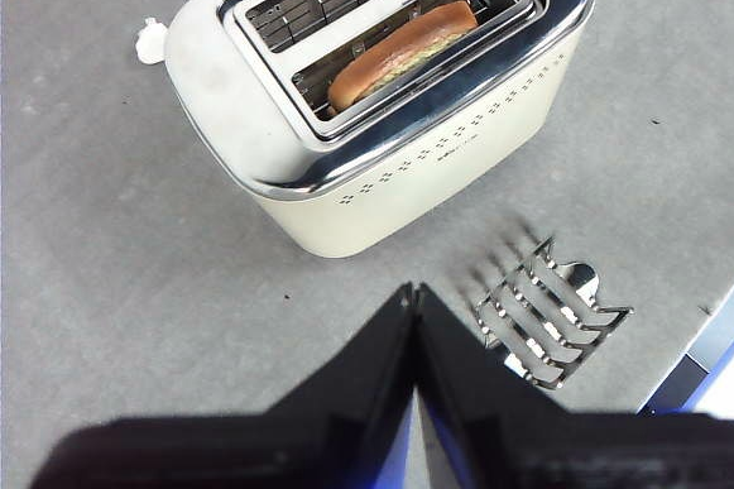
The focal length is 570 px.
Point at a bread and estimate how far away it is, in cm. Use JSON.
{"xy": [433, 30], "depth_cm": 32.9}
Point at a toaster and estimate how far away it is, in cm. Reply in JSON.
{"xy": [259, 46], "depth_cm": 33.2}
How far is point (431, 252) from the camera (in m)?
0.48
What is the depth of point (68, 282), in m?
0.48
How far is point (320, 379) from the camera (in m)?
0.09
